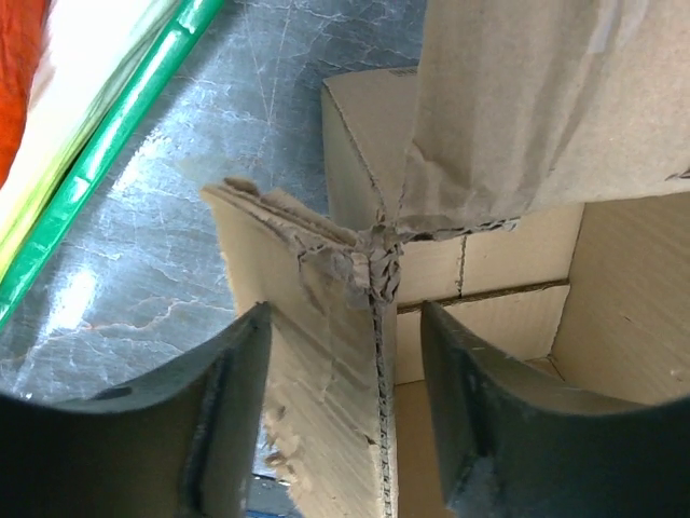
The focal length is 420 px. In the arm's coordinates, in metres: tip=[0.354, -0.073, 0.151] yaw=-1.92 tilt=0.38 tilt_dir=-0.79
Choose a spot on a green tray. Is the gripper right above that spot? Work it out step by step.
Green tray: pixel (178, 38)
Where the gripper would land: (309, 182)
Gap right in the picture ≈ -0.052 m
Gap up in the picture ≈ 0.084 m
Picture right, in the arm's axes = (cos(yaw), sin(yaw)) = (cos(-1.92), sin(-1.92)) = (-0.342, -0.940)
Picture up, in the arm's axes = (-sin(yaw), cos(yaw)) = (0.940, -0.342)
Move = gap right × picture right + gap up × picture up = -0.052 × (-0.342, -0.940) + 0.084 × (0.940, -0.342) = (0.097, 0.020) m
Goal = tip + move = (0.354, -0.073) + (0.097, 0.020) = (0.451, -0.053) m
Length of the move = √(0.097² + 0.020²) = 0.099 m
Lined up (within 0.02 m)? 0.099 ≥ 0.02, so no
